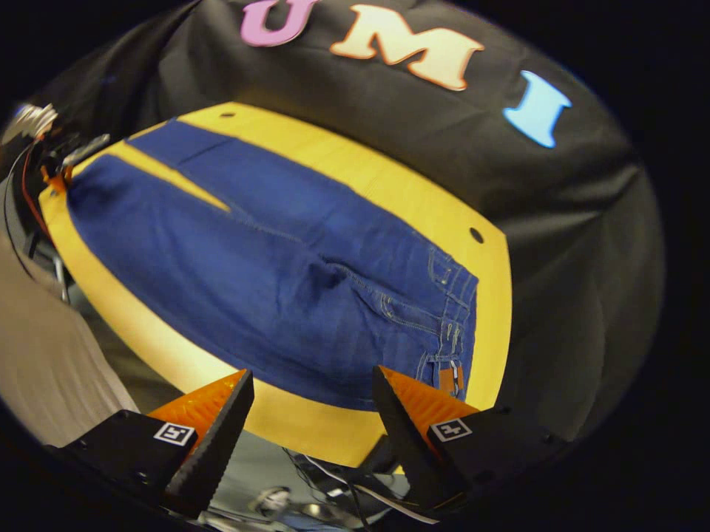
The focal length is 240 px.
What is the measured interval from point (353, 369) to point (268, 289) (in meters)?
0.155

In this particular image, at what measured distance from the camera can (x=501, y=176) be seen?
464 millimetres

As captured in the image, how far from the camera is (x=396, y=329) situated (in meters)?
0.309

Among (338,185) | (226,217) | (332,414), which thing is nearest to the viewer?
(332,414)

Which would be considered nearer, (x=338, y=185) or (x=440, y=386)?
(x=440, y=386)

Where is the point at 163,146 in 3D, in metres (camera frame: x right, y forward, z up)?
(-0.409, 0.333, 0.318)

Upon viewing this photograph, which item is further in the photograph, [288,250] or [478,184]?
[478,184]

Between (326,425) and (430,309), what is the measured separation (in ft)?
0.765

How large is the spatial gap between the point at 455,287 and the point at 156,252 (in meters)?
0.473

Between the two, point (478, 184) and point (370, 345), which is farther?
point (478, 184)

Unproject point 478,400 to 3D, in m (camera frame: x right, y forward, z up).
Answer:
(0.219, 0.293, -0.245)

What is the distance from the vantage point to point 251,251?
29.2 centimetres

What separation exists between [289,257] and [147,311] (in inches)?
8.14

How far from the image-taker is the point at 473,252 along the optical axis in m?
0.477

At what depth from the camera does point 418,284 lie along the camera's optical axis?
365 mm

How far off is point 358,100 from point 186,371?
655 millimetres

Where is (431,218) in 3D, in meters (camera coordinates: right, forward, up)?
(0.166, 0.477, 0.114)

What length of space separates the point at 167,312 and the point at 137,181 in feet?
1.021

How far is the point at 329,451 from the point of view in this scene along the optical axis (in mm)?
195

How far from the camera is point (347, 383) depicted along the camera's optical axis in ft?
0.816

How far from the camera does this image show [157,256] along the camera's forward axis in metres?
0.232

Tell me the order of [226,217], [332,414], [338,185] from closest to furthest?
[332,414] → [226,217] → [338,185]

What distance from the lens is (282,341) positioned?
0.815 feet
